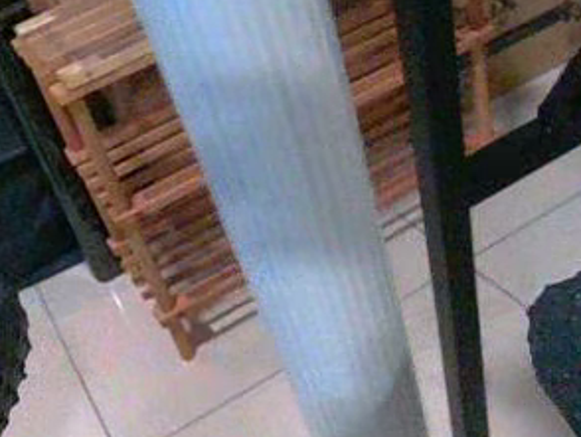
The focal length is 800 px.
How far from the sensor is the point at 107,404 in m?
1.08

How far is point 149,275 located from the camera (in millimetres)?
1025

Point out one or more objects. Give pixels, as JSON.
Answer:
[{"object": "pole", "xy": [255, 224]}]

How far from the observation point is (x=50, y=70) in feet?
2.99

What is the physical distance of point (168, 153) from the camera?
3.598ft

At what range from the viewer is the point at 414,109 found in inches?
20.45

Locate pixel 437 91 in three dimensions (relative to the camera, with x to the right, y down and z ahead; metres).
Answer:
(0.091, -0.079, 0.506)

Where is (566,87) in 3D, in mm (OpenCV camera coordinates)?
(178, -85, 528)

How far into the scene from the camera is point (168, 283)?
114.2 cm

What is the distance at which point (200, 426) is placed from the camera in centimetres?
101.3

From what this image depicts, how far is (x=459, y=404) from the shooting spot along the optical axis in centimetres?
65.7
